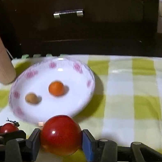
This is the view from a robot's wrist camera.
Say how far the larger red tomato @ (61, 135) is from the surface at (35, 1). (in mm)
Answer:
About 440 millimetres, straight-line.
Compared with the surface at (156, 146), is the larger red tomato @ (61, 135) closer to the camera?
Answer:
yes
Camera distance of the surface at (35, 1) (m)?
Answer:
Close to 0.423 metres.
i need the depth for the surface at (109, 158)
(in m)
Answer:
0.073 metres, roughly.
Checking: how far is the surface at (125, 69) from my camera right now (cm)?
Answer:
The depth is 34.8 centimetres.
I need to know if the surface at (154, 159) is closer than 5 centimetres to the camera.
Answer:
no
